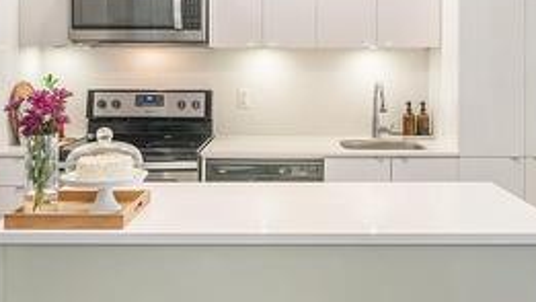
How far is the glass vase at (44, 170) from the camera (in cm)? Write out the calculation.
Edge pixels: (41, 134), (41, 207)
Physical size ≈ 21.9 cm
Apparent size = 207 − 134 = 73 px
Focal length ≈ 670 px
Depth = focal length × physical size / apparent size = 670 × 21.9 / 73 = 201.0 cm
